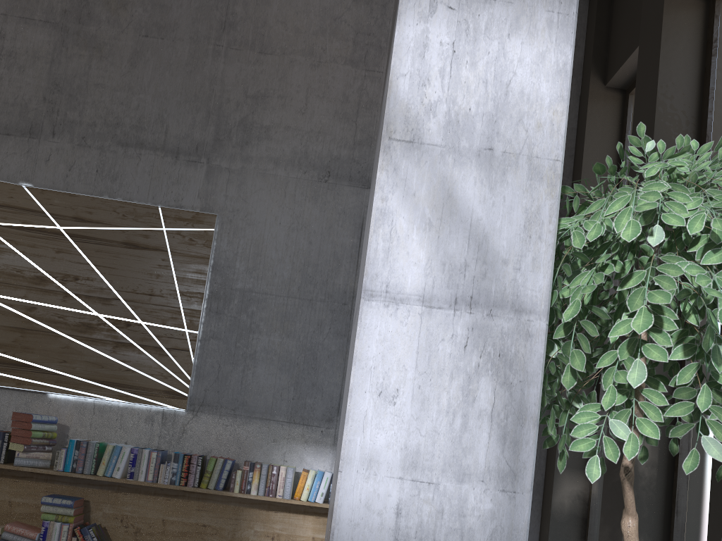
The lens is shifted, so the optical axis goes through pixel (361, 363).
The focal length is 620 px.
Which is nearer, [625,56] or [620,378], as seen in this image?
[620,378]

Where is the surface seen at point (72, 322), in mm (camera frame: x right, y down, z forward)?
(-2131, -306, 4574)

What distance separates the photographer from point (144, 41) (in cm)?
488

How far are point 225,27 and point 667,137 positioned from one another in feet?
11.3

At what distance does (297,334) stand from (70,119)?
243 cm

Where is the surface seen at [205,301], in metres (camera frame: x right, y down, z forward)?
(-1.18, -0.47, 4.70)

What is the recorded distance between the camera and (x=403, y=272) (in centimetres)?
132

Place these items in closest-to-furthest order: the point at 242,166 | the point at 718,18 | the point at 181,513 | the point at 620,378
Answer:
the point at 620,378 < the point at 718,18 < the point at 181,513 < the point at 242,166

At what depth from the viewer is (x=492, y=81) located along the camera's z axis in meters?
1.38

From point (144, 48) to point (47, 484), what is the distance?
11.3 feet

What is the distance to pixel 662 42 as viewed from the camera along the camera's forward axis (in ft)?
12.4

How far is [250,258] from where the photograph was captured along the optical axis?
4753 millimetres

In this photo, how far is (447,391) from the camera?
4.26 ft

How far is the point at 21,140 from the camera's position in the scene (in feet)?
15.6

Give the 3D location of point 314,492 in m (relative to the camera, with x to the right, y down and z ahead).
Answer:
(-0.33, 0.89, 4.30)

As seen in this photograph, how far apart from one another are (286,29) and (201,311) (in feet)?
7.82

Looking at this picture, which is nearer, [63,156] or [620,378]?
[620,378]

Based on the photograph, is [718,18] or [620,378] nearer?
[620,378]

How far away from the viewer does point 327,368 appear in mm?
4704

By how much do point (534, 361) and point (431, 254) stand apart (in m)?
0.32

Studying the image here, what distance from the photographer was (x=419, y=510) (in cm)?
127

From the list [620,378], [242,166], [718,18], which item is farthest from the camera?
[242,166]

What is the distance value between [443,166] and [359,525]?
2.58ft
